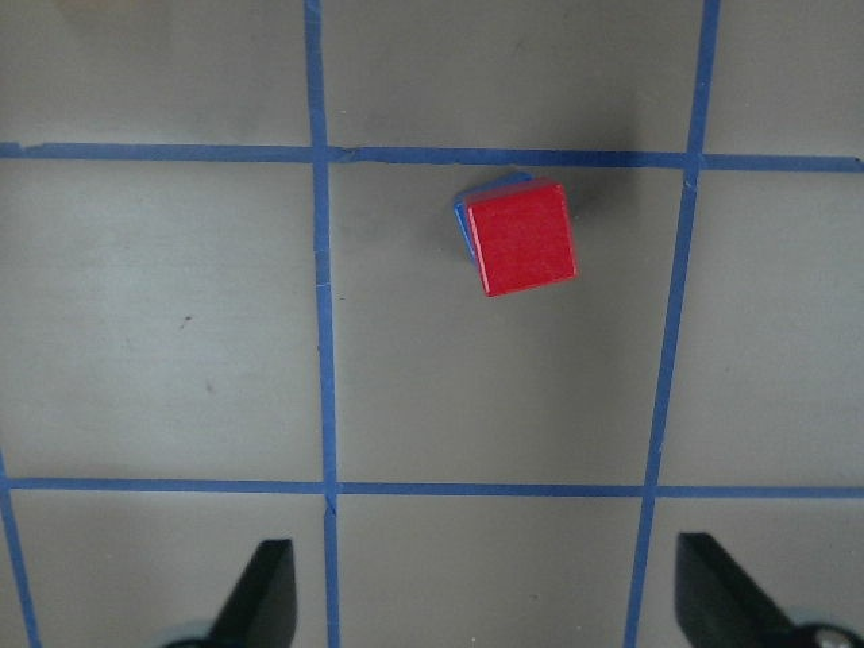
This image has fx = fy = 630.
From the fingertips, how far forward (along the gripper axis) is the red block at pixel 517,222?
6.7 in along the approach axis.
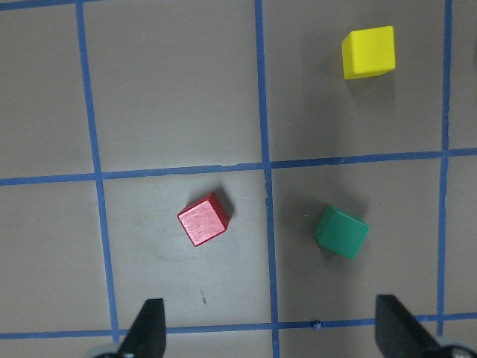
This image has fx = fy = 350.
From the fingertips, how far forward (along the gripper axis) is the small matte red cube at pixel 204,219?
10.7 in along the approach axis.
